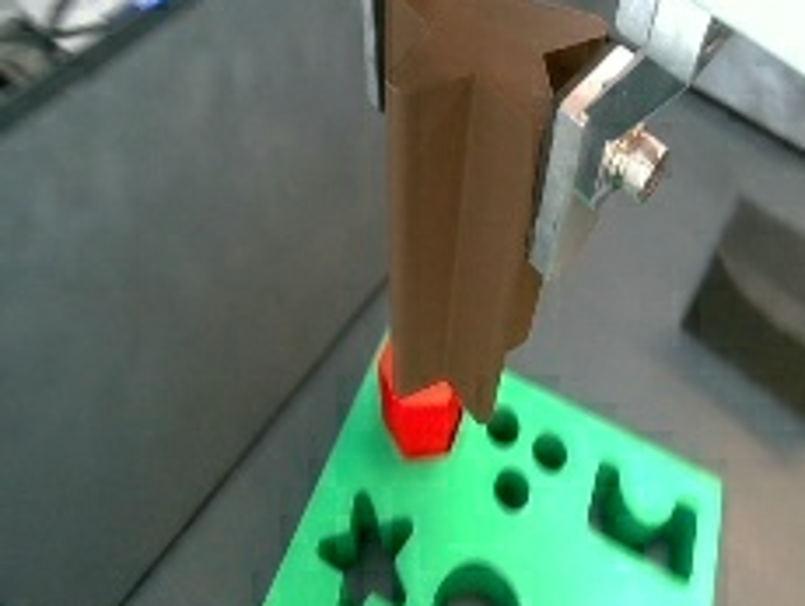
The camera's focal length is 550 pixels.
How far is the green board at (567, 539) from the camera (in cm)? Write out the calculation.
Physical size ≈ 25.1 cm
Edges: (295, 539), (719, 539)
Size in the image = 719 - 295 = 424 px
Distance = focal length × physical size / size in the image = 550 × 25.1 / 424 = 32.6 cm
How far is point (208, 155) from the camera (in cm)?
37.9
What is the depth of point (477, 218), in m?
0.143
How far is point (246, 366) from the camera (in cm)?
39.3
